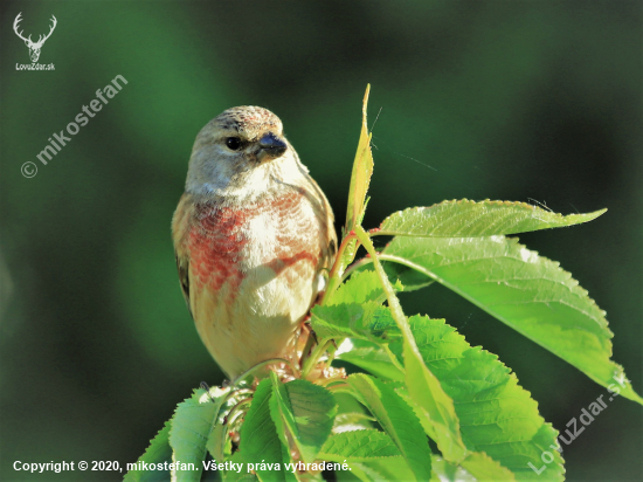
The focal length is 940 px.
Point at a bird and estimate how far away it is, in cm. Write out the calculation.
Position in the image: (251, 239)
Opposite edges: (247, 105), (251, 367)
Apparent size = √((251 − 247)² + (367 − 105)²) = 262 px
Real size ≈ 9.5 cm
Distance = focal length × real size / apparent size = 940 × 9.5 / 262 = 34.1 cm
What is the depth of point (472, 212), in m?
0.24
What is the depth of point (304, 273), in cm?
32.5
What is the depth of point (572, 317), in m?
0.24
